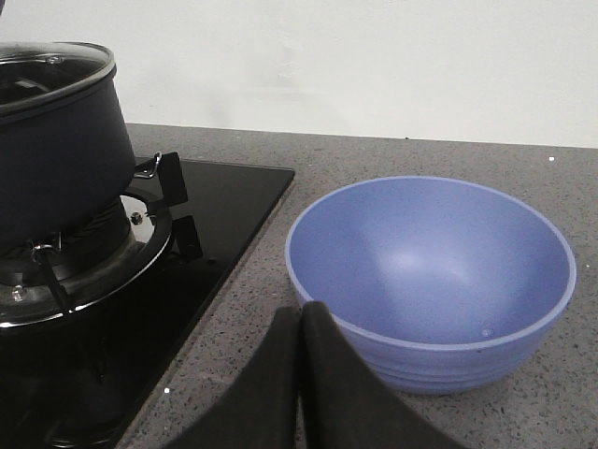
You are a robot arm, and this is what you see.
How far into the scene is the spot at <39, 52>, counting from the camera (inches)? I'd say 14.4 inches.
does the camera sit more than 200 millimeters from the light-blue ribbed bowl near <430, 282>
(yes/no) Yes.
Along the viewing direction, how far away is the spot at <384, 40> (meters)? It's about 0.490 meters away.
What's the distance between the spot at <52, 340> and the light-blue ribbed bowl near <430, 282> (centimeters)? Roughly 25.2 centimeters.
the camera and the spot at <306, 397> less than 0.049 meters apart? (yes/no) No.
